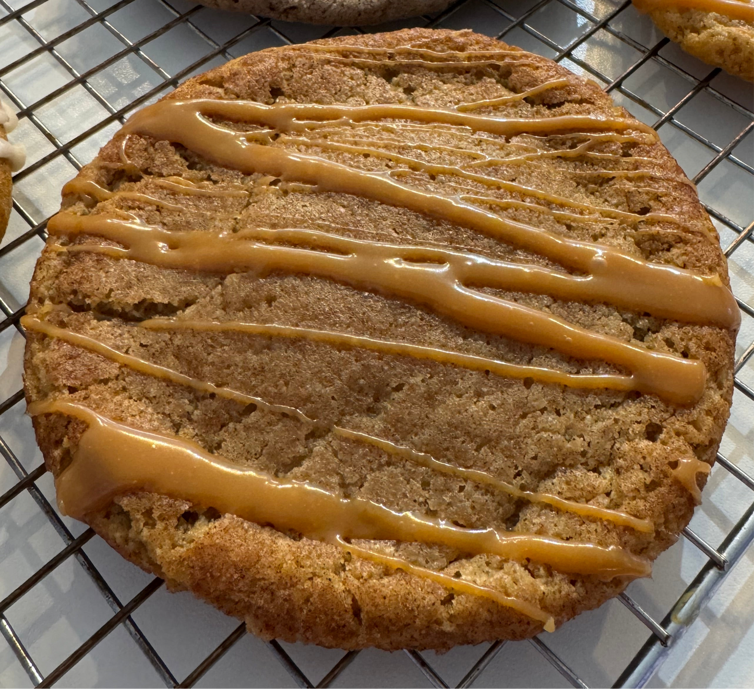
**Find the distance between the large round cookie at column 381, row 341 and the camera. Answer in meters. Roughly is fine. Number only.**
0.13

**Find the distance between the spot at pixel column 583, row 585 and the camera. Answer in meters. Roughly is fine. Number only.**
0.13

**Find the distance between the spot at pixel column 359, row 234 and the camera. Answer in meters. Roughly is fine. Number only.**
0.14

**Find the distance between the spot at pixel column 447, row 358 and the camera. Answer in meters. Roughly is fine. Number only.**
0.13

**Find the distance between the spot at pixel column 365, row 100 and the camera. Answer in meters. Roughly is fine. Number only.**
0.16

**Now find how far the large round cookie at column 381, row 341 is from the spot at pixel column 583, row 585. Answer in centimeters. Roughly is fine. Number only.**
4

